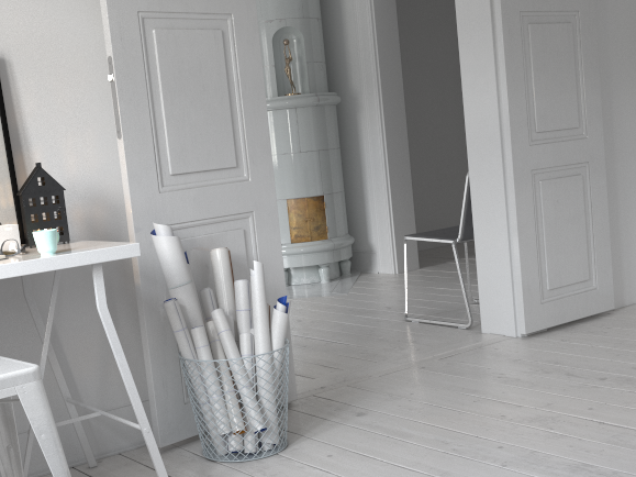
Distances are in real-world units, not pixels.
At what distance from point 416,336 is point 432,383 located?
920 millimetres

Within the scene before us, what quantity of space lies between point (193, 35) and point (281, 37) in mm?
3580

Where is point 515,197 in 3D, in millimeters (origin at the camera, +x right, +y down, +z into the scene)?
(897, -186, 4473)

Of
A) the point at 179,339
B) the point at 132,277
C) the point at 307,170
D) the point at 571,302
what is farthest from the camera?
the point at 307,170

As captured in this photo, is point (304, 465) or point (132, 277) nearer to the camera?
point (304, 465)

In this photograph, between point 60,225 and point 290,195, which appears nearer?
point 60,225

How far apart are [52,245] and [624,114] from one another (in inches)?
135

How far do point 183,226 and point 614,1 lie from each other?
2.78 m

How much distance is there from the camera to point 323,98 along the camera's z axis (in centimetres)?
686

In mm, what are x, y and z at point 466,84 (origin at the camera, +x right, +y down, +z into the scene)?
(695, -724, 4630)

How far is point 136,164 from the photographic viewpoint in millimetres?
3228

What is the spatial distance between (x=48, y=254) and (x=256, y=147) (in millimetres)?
1215

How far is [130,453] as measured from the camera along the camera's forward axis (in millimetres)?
3342

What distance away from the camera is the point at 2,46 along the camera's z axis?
3102 millimetres

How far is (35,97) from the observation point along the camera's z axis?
10.4 ft

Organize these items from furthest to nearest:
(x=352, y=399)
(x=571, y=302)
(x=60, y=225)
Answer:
1. (x=571, y=302)
2. (x=352, y=399)
3. (x=60, y=225)

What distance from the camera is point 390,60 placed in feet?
23.1

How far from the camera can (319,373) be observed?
4.27 meters

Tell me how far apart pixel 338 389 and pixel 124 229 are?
1.15m

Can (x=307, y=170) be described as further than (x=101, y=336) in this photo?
Yes

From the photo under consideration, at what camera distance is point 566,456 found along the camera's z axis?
291cm

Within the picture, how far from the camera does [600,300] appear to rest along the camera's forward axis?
486 centimetres

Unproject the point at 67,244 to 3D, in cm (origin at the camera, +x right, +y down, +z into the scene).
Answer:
(-74, 2, 286)
